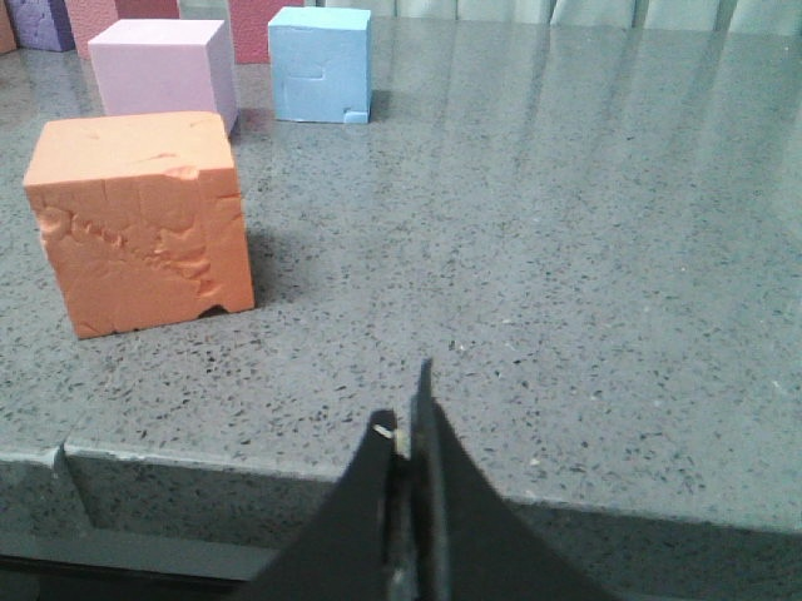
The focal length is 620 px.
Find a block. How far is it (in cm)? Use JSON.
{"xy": [134, 193], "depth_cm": 19.9}
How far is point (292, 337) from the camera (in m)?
0.225
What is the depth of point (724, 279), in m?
0.263
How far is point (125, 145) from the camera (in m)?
0.216
